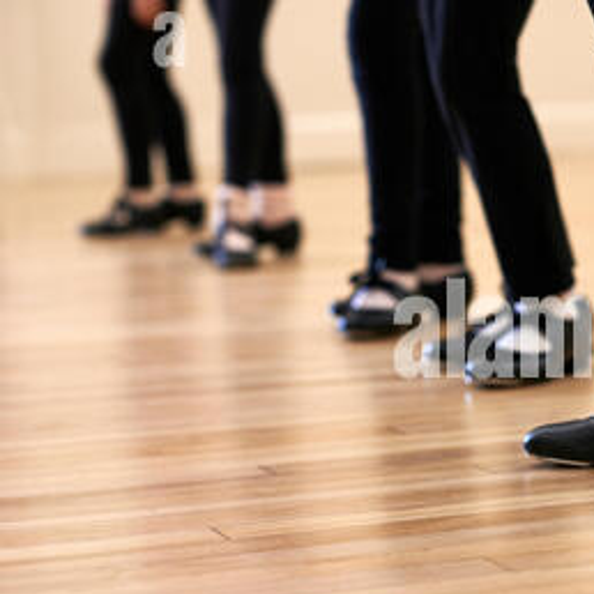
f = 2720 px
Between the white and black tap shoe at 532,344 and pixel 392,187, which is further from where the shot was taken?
pixel 392,187

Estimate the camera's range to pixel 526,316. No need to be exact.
about 3.0 m

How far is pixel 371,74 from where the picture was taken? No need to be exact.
about 3.5 m

